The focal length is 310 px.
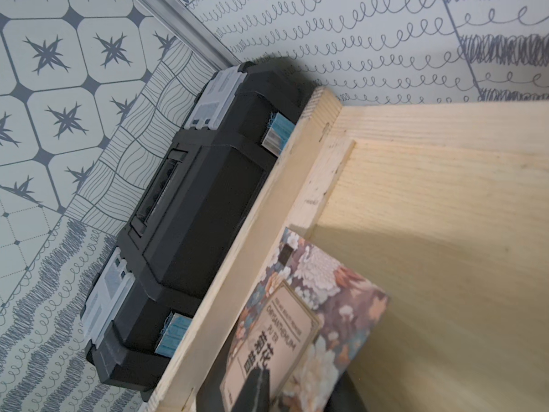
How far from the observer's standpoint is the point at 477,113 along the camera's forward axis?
0.350 feet

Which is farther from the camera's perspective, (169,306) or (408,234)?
(169,306)

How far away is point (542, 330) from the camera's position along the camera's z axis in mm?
72

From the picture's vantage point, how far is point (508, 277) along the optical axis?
3.22 inches

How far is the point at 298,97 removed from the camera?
402mm

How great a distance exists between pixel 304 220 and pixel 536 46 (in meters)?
0.20

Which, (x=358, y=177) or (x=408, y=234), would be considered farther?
(x=358, y=177)

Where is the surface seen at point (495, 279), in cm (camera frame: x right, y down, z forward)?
(6.3, 2.0, 8.4)

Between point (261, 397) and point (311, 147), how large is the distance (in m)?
0.11

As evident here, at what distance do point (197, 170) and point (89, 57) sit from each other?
0.25 meters

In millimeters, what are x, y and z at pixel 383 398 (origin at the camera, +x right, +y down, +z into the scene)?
(33, 54, 89)

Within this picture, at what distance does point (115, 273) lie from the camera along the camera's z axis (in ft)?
1.38

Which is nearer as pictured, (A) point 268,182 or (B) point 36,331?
(A) point 268,182

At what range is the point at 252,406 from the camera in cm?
7.5

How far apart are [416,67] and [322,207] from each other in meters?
0.22

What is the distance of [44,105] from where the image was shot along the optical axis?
1.444ft

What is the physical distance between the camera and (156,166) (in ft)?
1.75

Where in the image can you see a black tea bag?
(299, 315)
